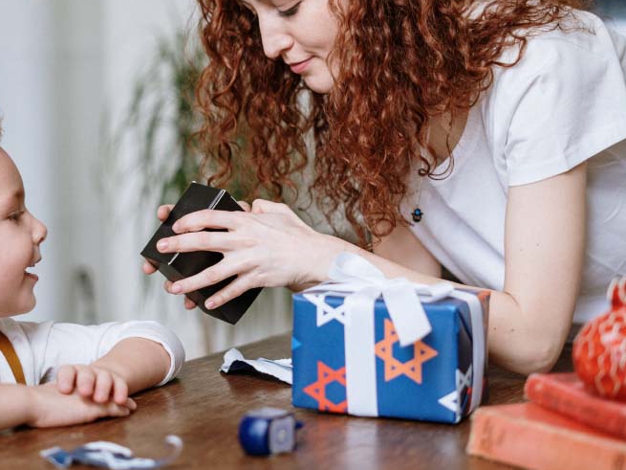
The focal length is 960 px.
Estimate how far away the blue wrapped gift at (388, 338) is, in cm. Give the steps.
Edges: (291, 339), (486, 338)
True span ≈ 22.6 cm
Span in the image = √((486 - 291)² + (339 - 338)²) = 195 px
Depth = focal length · true span / span in the image = 960 · 22.6 / 195 = 111.3 cm
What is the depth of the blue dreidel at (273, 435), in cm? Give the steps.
Edges: (237, 426), (302, 426)
True span ≈ 6.6 cm
Span in the image = 302 - 237 = 65 px
Depth = focal length · true span / span in the image = 960 · 6.6 / 65 = 97.5 cm
